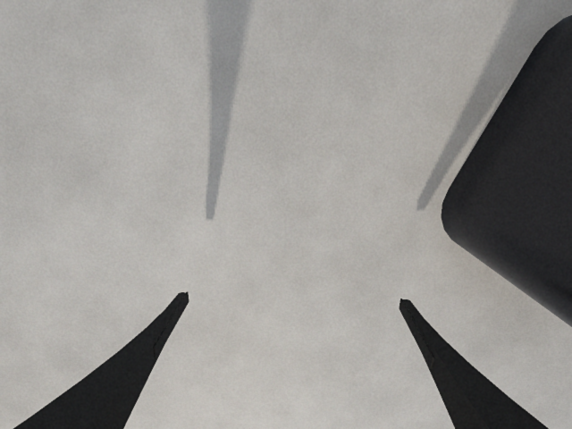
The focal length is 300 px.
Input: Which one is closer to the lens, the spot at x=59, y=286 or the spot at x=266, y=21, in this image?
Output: The spot at x=266, y=21
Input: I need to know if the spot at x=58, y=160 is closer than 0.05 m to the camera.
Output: No
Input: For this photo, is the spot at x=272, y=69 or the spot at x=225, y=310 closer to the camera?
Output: The spot at x=272, y=69
